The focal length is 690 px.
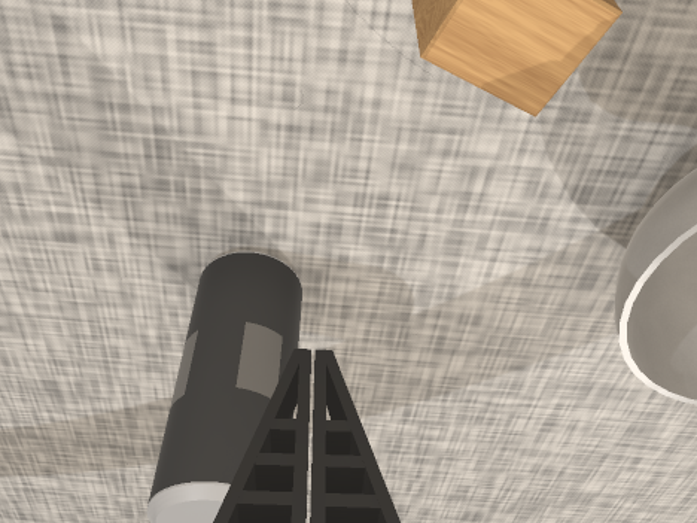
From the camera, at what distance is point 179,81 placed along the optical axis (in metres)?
0.279

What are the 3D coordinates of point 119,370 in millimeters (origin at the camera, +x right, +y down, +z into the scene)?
(-136, 65, 403)

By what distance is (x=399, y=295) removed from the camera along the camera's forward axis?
14.18 inches

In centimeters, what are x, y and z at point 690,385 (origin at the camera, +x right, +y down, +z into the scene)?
(15.7, 5.7, 32.6)

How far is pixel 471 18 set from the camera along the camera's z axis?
204mm

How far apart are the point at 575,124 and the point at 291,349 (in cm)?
15.4

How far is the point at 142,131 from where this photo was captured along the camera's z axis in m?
0.294

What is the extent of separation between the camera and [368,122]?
29.2 centimetres

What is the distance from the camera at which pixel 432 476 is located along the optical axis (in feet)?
1.568

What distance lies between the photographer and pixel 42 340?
1.264 feet

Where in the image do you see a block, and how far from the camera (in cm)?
(510,12), 20.3 cm

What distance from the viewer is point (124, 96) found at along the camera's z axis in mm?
283

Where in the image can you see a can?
(222, 388)
